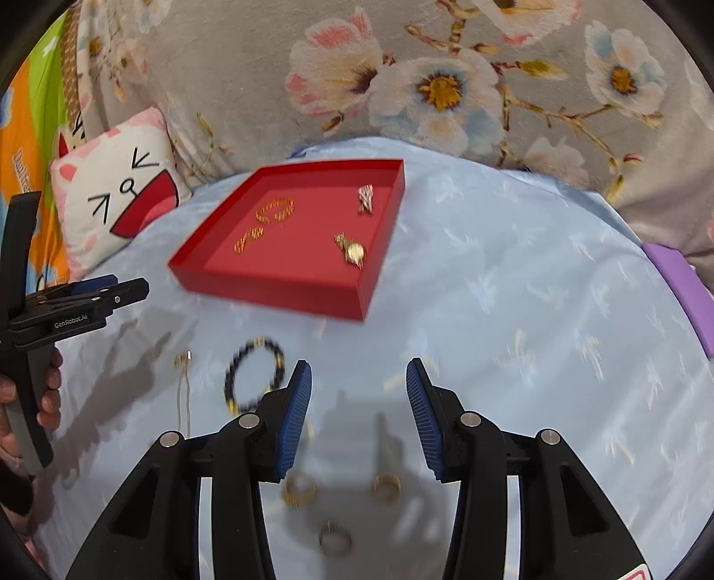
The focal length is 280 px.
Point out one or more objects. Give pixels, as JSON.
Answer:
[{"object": "purple block", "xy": [687, 289]}, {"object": "silvery ring", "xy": [334, 539]}]

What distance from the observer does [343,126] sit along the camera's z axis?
41.9 cm

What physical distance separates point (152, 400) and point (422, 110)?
0.518 metres

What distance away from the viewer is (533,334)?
210mm

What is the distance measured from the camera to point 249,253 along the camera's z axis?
1.098ft

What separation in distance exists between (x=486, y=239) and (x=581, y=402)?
8.21 inches

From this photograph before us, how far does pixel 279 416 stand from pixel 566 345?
244mm

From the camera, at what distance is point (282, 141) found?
0.473 m

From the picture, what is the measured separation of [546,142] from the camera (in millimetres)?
317

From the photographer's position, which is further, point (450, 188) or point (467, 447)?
point (450, 188)

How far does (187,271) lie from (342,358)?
0.200 m

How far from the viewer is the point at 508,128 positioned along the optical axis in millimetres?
330

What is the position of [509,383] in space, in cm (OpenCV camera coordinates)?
(11.6, 6.5, 18.3)

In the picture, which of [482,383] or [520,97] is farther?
[520,97]

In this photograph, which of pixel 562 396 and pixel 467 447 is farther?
pixel 562 396

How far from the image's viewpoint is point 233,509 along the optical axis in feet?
0.143

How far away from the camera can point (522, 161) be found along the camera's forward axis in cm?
36.8

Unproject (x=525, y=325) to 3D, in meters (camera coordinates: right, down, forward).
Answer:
(0.152, 0.024, 0.219)
